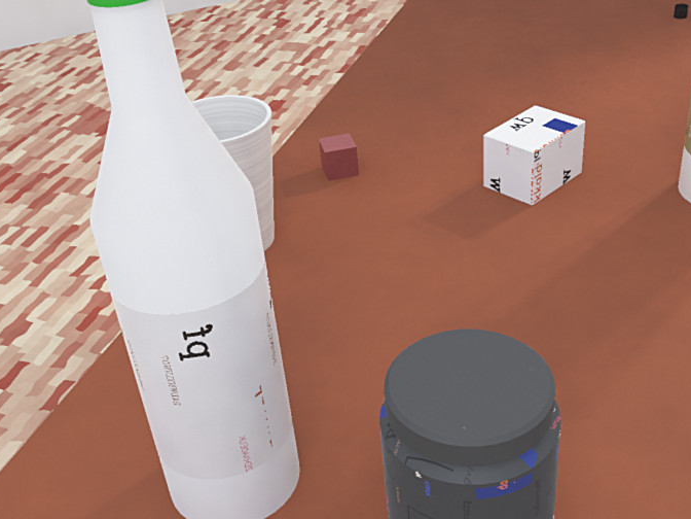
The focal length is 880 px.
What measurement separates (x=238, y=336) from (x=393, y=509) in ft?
0.355

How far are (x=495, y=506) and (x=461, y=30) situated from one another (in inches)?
32.60

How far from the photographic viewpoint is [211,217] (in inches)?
15.24

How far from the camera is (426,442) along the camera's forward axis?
0.345 meters

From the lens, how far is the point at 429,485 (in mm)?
353

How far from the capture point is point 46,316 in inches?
72.37

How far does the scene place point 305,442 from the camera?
0.536 meters

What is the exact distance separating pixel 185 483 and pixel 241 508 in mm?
33

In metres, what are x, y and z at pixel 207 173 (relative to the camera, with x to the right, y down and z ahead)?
(-0.060, -0.037, 0.386)

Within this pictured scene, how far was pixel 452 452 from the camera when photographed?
0.341 metres

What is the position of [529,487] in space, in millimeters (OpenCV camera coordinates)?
(74, 92, 355)

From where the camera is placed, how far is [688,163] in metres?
0.708

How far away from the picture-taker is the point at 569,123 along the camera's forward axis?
29.26 inches

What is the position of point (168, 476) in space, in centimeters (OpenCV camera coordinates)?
(-9.7, 11.9, 48.5)

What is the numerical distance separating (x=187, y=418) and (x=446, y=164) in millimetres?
437

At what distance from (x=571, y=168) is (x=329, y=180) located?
0.701 ft

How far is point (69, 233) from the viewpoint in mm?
2107

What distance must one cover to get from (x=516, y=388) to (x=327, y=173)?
464 millimetres
